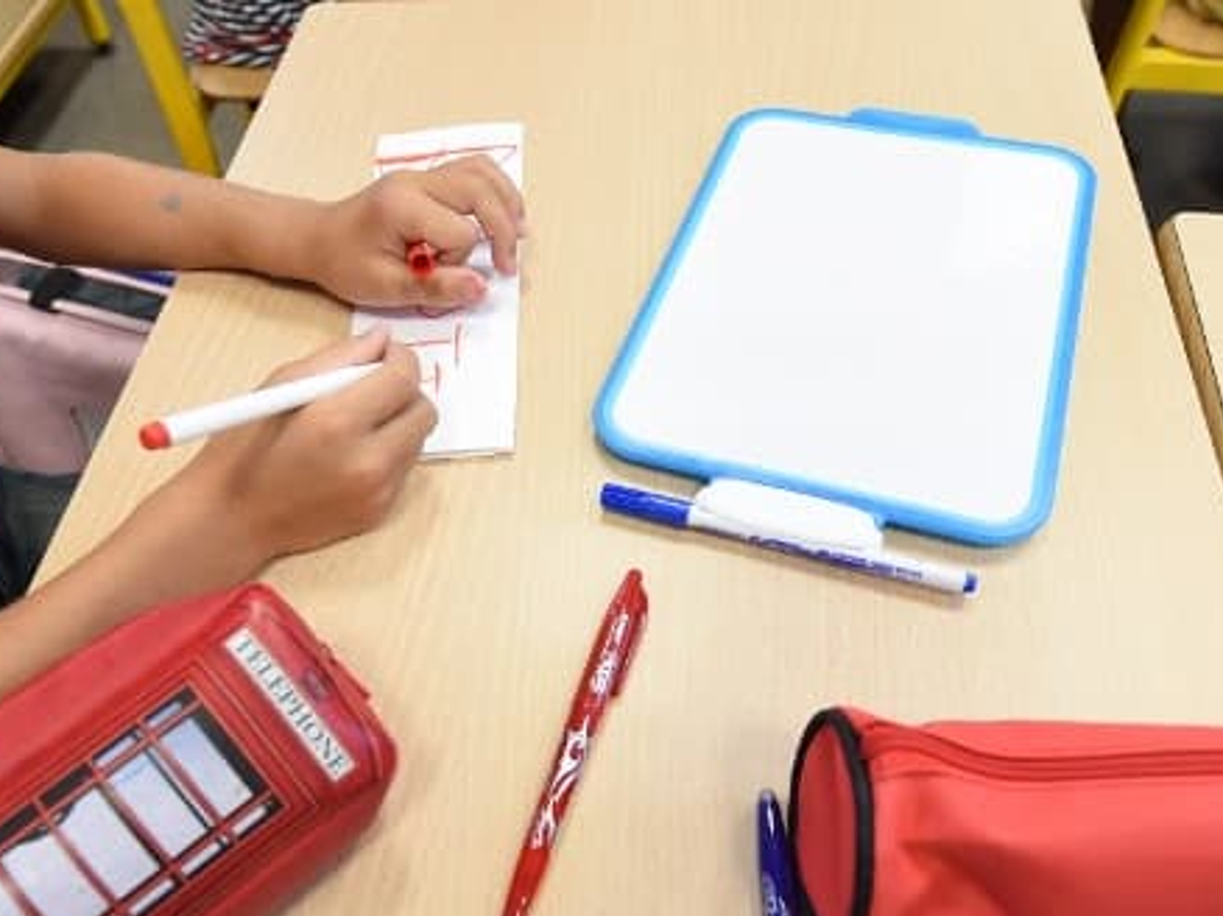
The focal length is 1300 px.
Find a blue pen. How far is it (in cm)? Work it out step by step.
Pixel: (783, 534)
Opposite edges: (601, 487), (975, 582)
Apparent size = √((975 − 601)² + (582 − 487)²) = 386 px
Physical size ≈ 15.0 cm
Distance = focal length × physical size ÷ apparent size = 1300 × 15.0 ÷ 386 = 50.5 cm
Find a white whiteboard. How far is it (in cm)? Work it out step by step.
Pixel: (866, 322)
Opposite edges: (615, 361), (1079, 289)
Apparent size = √((1079 − 615)² + (361 − 289)²) = 470 px
Physical size ≈ 20.1 cm
Distance = focal length × physical size ÷ apparent size = 1300 × 20.1 ÷ 470 = 55.6 cm
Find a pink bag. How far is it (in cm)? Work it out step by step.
Pixel: (46, 350)
Opposite edges: (29, 258), (60, 470)
Apparent size = √((60 − 29)² + (470 − 258)²) = 214 px
Physical size ≈ 12.6 cm
Distance = focal length × physical size ÷ apparent size = 1300 × 12.6 ÷ 214 = 76.5 cm
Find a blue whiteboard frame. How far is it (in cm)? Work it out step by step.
Pixel: (822, 490)
Opposite edges: (610, 372), (1079, 316)
Apparent size = √((1079 − 610)² + (372 − 316)²) = 472 px
Physical size ≈ 18.5 cm
Distance = focal length × physical size ÷ apparent size = 1300 × 18.5 ÷ 472 = 51.0 cm
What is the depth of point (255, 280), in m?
0.628
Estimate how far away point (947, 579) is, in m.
0.488
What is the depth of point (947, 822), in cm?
39.2
